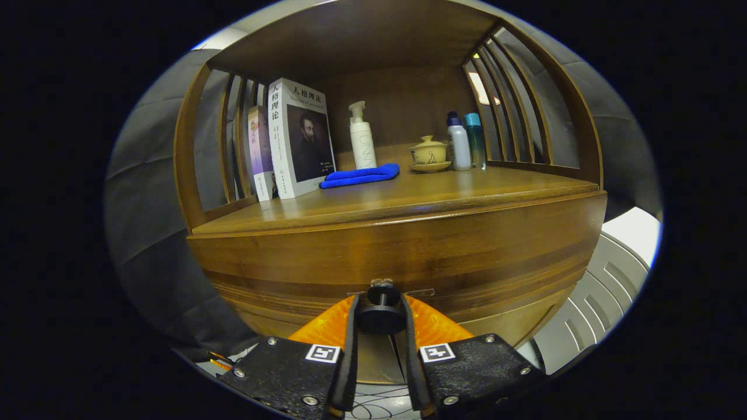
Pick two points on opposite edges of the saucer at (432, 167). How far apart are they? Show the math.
Real size ≈ 7.4 cm
Opposite edges: (411, 169), (449, 165)
Size in the image = √((449 − 411)² + (169 − 165)²) = 38 px
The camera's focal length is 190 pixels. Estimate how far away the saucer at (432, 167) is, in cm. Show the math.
Depth = focal length × real size ÷ size in the image = 190 × 7.4 ÷ 38 = 37.0 cm
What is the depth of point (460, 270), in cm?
14.0
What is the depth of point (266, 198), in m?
0.335
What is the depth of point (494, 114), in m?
0.308
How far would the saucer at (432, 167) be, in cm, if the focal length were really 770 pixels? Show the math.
Depth = focal length × real size ÷ size in the image = 770 × 7.4 ÷ 38 = 149.9 cm
